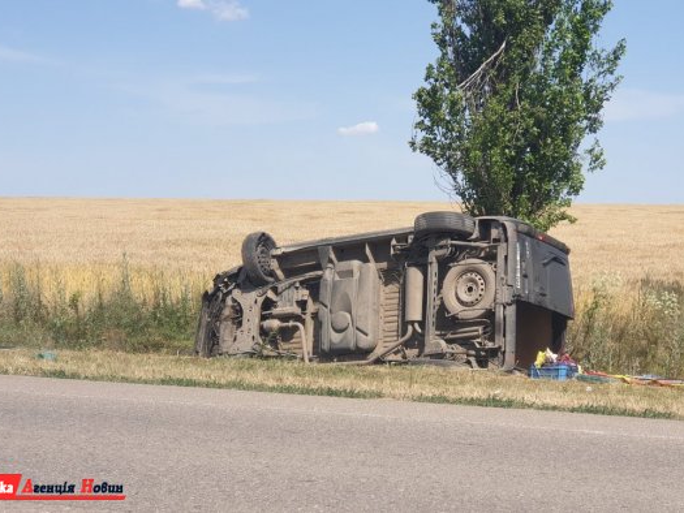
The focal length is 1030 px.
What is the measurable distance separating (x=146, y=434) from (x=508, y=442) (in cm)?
259

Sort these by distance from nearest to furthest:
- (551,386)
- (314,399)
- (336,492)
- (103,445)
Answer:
(336,492)
(103,445)
(314,399)
(551,386)

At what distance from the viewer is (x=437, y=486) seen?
5.95m

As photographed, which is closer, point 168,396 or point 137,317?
point 168,396

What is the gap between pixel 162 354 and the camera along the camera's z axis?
15407mm

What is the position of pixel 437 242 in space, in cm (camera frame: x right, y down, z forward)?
(117, -17, 1260)

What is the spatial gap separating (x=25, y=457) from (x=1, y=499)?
962 mm

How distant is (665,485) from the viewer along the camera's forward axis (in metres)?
6.02

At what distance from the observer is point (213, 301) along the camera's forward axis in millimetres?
14606

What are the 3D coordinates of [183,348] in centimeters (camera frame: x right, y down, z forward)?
(-251, 145, 1631)

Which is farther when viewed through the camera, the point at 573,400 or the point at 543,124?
the point at 543,124

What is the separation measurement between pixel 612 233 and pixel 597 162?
2188 cm

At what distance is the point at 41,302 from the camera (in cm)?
1768

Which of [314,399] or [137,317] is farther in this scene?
[137,317]

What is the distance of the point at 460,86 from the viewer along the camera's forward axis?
55.2ft

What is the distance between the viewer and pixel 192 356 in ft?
48.5

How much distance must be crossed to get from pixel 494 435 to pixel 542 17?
35.2 ft

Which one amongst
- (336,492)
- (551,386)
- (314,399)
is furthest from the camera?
(551,386)

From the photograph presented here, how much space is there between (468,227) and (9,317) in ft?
29.1

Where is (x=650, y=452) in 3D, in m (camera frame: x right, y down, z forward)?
(2.09, 1.33, 6.90)

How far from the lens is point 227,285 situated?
14.4 metres

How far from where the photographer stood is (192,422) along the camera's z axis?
7916 millimetres

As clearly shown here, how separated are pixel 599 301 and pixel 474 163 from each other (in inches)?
127
